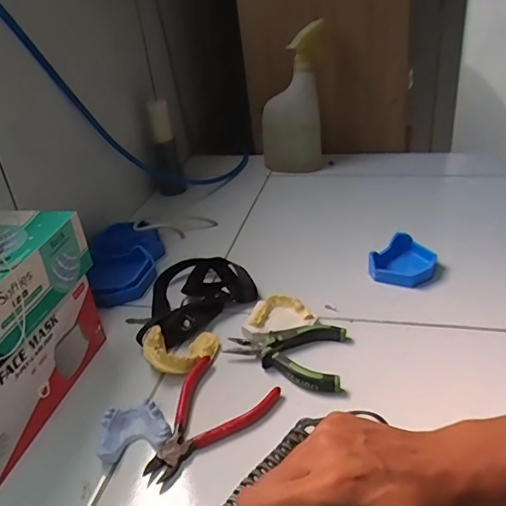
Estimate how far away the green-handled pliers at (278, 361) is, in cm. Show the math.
Edge pixels: (223, 351), (346, 332)
Physical span parallel to the image plane ≈ 12.0 cm
Span in pixels = √((346 − 223)² + (351 − 332)²) = 124 px
Focal length ≈ 480 px
Distance from the camera = focal length × physical span / span in pixels = 480 × 12.0 / 124 = 46.5 cm
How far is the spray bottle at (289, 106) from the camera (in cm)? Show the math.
Edge pixels: (307, 24), (306, 172)
Physical span parallel to the image plane ≈ 25.7 cm
Span in pixels = √((307 − 306)² + (172 − 24)²) = 148 px
Distance from the camera = focal length × physical span / span in pixels = 480 × 25.7 / 148 = 83.4 cm
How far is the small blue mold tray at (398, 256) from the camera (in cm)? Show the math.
Edge pixels: (368, 261), (437, 261)
Physical span parallel to the image plane ≈ 8.3 cm
Span in pixels = 437 − 368 = 69 px
Distance from the camera = focal length × physical span / span in pixels = 480 × 8.3 / 69 = 57.7 cm
